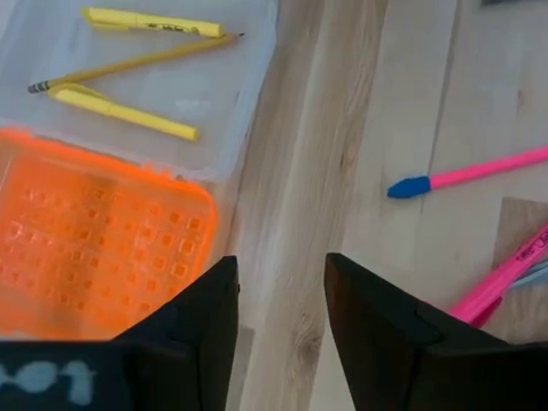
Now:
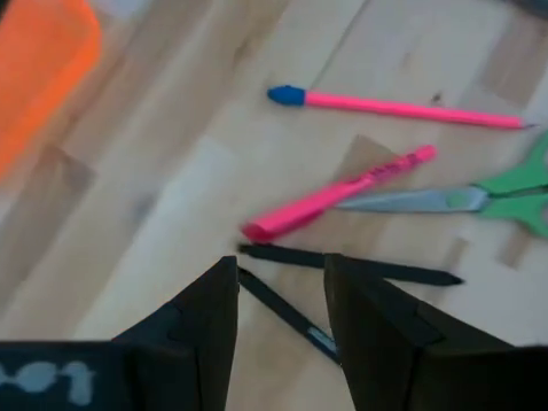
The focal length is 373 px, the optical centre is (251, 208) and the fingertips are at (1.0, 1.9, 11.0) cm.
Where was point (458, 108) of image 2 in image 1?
out of view
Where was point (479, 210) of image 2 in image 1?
out of view
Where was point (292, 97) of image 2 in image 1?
[415, 187]
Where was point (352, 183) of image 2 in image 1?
[523, 257]
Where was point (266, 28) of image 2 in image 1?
[358, 127]
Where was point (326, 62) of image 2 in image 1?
[433, 138]
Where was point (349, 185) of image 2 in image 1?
[520, 260]
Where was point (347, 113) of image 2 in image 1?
[481, 180]
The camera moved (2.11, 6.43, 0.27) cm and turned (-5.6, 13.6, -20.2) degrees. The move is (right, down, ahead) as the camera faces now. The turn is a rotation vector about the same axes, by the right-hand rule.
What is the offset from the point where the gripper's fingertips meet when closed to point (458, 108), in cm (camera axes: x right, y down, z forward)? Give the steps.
Match in image 1: out of view, so can't triangulate
Depth by eye: about 25.2 cm
Right of the camera = (x - centre x) * depth / focal length = (458 - 251) * 25.2 / 373 = 14.0 cm
Down from the camera = (y - centre y) * depth / focal length = (108 - 208) * 25.2 / 373 = -6.8 cm
From the fingertips = (right, down, depth) - fingertips = (14.0, -6.8, 25.2) - (1.0, 1.9, 11.0) = (13.0, -8.7, 14.2) cm
Between the fingers? no
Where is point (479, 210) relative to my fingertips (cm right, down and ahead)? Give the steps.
Match in image 1: out of view, so can't triangulate
Depth by eye: about 24.1 cm
Right of the camera: about 14.9 cm
Down from the camera: about 0.2 cm
From the fingertips = (right, down, depth) - fingertips = (14.9, 0.2, 24.1) - (1.0, 1.9, 11.0) = (13.9, -1.7, 13.1) cm
Between the fingers? no
